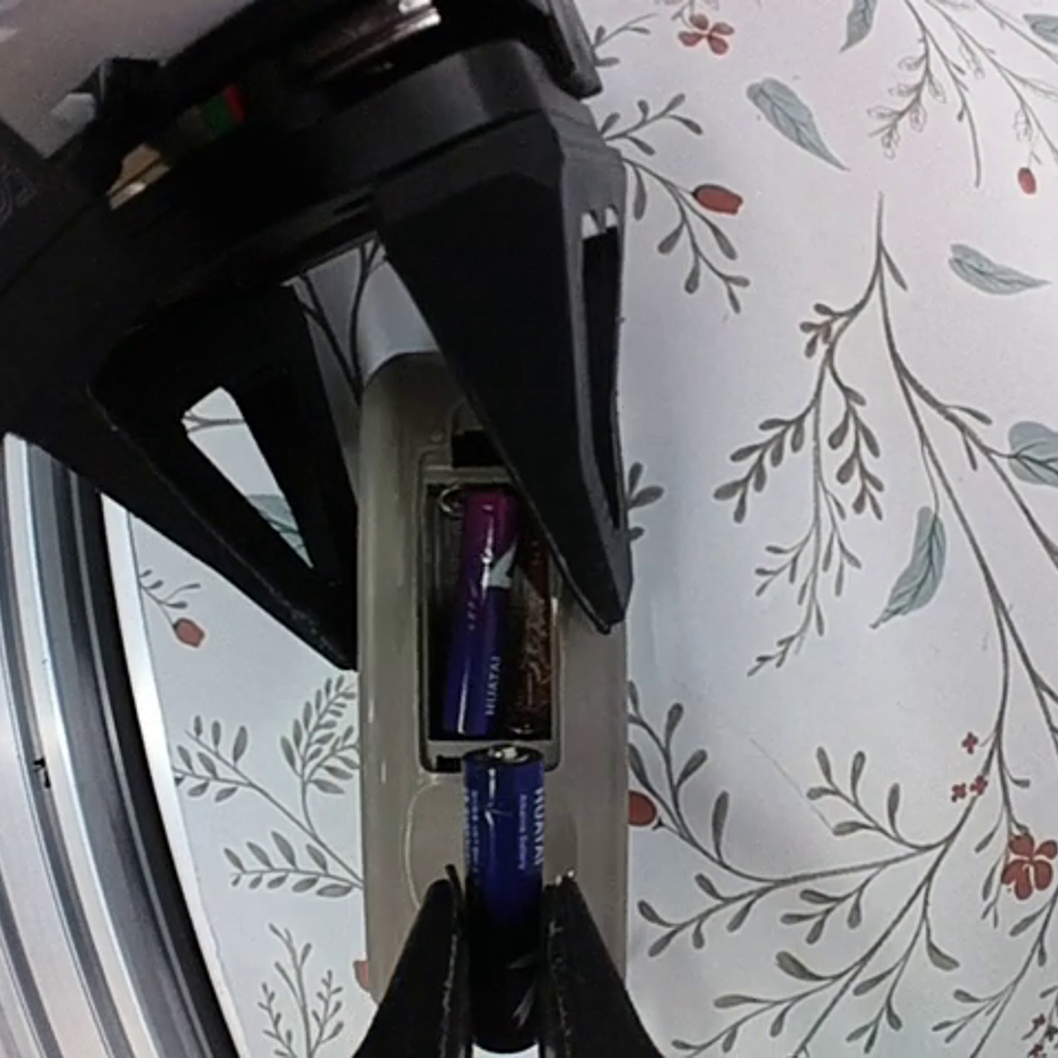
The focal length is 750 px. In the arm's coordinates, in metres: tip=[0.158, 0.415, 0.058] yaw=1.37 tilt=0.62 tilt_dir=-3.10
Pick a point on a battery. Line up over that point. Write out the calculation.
Battery: at (503, 776)
Going straight down, the gripper lands at: (505, 907)
Error right in the picture ≈ 0.002 m
Error up in the picture ≈ 0.021 m
Picture right, in the arm's axes = (cos(yaw), sin(yaw)) = (cos(1.37), sin(1.37)) = (0.199, 0.980)
Picture up, in the arm's axes = (-sin(yaw), cos(yaw)) = (-0.980, 0.199)
Move = error right × picture right + error up × picture up = 0.002 × (0.199, 0.980) + 0.021 × (-0.980, 0.199) = (-0.020, 0.006) m
New position = tip + move = (0.158, 0.415) + (-0.020, 0.006) = (0.138, 0.421) m
Distance to move = √((-0.020)² + 0.006²) = 0.021 m
Lined up before moving (within 0.02 m)? 0.021 ≥ 0.02, so no
